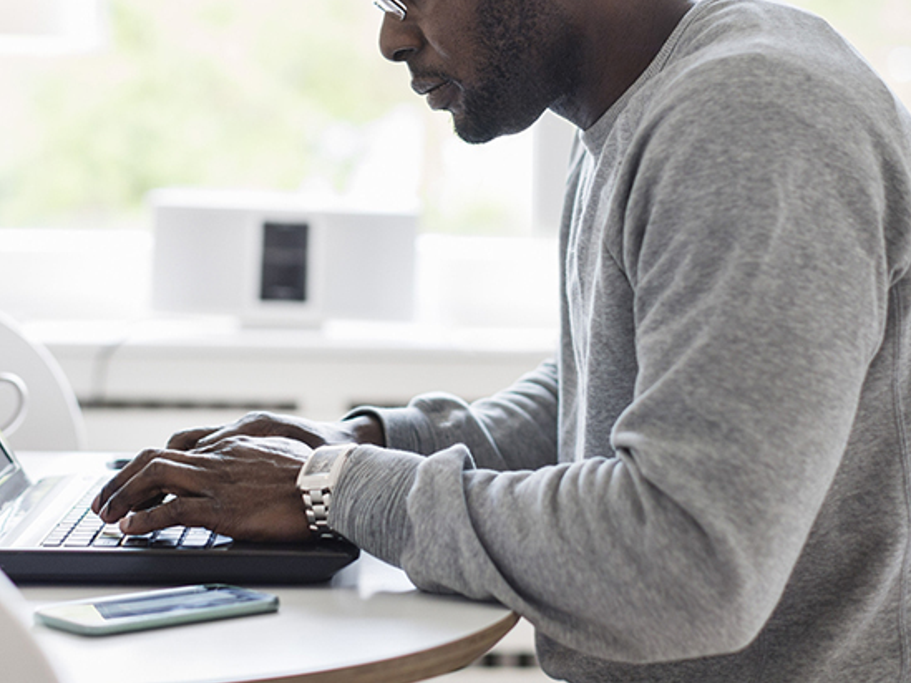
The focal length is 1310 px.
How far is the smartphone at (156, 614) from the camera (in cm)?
86.8
